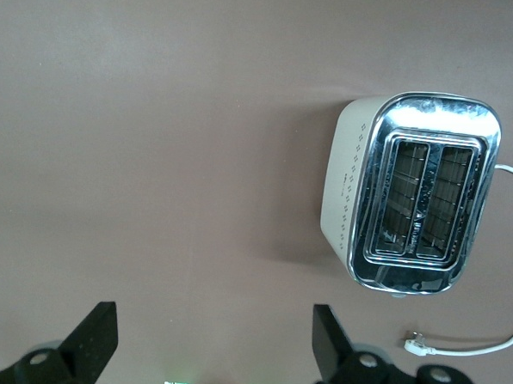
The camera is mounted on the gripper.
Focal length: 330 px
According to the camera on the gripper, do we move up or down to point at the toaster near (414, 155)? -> up
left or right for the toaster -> right
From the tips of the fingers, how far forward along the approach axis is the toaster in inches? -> roughly 10.1 inches
